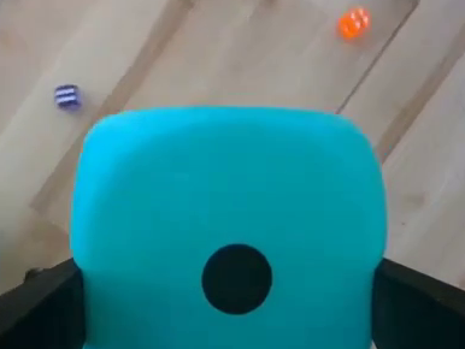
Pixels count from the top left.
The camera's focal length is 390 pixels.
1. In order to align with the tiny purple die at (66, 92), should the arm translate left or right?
left
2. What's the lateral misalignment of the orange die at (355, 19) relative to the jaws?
0.096 m to the right
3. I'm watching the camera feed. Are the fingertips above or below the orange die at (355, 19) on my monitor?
below
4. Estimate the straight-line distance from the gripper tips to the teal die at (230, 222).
~0.022 m
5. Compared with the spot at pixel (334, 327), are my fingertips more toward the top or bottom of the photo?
top
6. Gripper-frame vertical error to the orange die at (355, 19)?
0.080 m up
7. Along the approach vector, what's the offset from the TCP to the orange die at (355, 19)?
~0.182 m
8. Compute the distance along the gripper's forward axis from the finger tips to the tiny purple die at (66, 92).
~0.158 m
